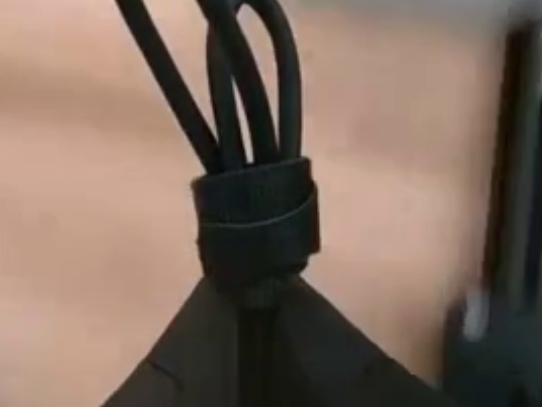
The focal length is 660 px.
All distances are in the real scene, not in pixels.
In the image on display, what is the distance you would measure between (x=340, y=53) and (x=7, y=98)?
0.149 metres

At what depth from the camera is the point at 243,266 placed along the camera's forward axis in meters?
0.095

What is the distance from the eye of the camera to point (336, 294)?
282 millimetres

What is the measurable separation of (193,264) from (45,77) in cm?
10.1

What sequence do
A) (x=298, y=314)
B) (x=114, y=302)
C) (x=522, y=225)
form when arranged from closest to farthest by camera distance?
(x=298, y=314) → (x=114, y=302) → (x=522, y=225)

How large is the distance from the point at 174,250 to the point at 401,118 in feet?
0.388

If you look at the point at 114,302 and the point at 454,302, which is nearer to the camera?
the point at 114,302

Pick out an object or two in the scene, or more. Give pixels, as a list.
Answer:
- wrap band (257, 221)

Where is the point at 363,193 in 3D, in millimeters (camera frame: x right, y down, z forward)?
(39, -5, 293)

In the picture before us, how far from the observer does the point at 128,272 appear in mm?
263

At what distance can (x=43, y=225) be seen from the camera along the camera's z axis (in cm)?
25.7

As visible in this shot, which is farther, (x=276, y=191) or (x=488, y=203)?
(x=488, y=203)

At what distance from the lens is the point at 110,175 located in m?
0.268

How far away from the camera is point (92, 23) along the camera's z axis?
10.88 inches

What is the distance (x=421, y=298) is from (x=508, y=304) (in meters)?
0.034

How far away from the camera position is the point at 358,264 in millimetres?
287

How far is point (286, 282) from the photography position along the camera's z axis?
96 millimetres

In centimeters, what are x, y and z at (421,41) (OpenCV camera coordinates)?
(6.8, -7.5, 31.1)
